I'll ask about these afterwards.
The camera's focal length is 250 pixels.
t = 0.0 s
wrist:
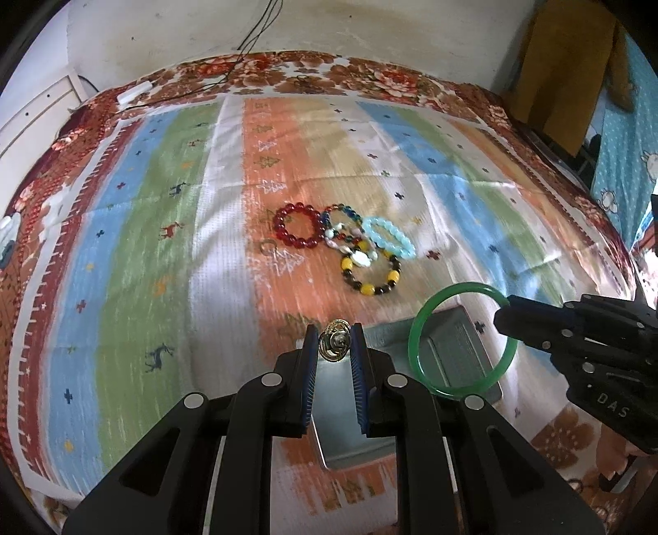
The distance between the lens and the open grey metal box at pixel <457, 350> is 0.195 m.
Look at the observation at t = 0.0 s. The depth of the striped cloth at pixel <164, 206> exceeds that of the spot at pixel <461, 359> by 0.101 m.
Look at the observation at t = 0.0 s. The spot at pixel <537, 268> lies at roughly 0.345 m from the camera.
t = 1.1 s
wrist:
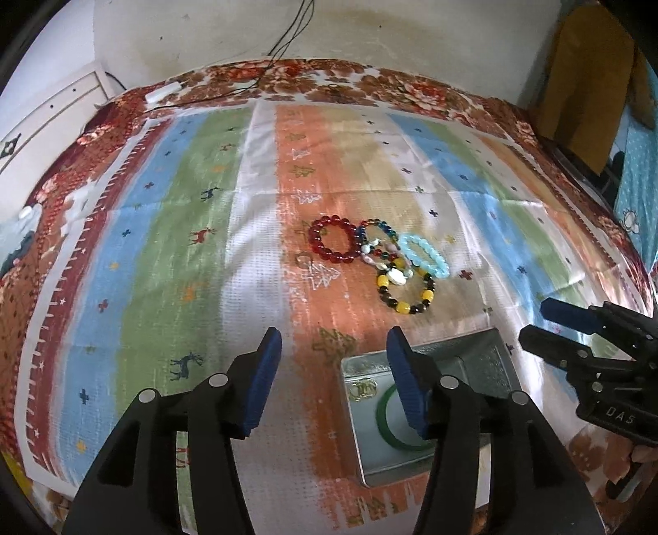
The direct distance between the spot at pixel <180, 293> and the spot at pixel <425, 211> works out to 0.353 m.
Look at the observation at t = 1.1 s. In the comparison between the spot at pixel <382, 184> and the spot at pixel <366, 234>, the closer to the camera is the spot at pixel <366, 234>.
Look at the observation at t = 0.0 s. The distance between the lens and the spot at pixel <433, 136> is 0.572 m.
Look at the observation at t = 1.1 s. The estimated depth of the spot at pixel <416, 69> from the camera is 0.782 m.
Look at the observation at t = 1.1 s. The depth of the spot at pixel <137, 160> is 0.381 m.
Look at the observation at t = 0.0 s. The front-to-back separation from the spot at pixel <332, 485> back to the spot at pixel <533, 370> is 0.073 m.
